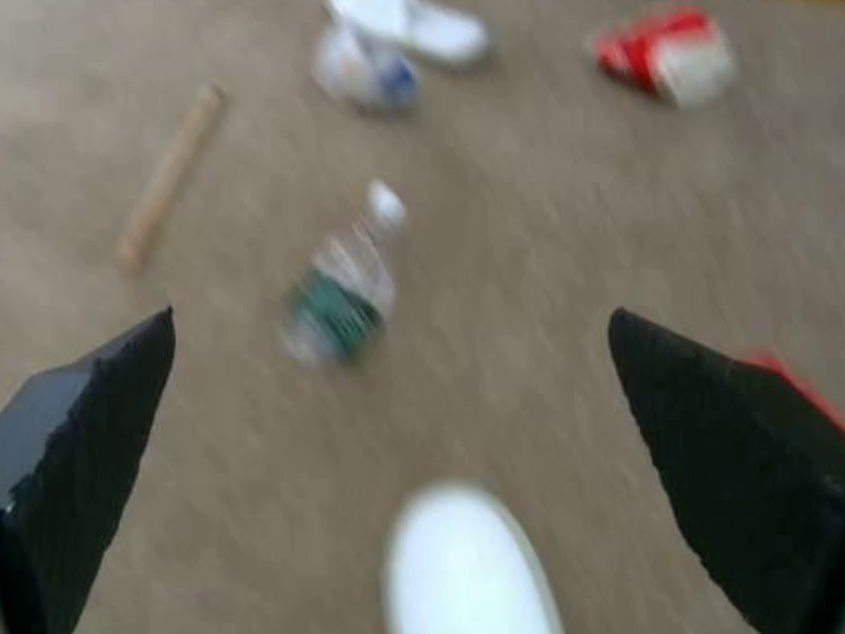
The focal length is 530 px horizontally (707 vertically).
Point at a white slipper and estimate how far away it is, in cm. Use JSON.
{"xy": [472, 614], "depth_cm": 33.9}
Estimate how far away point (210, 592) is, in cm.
39.5
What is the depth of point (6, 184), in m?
0.665
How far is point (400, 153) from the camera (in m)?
0.627
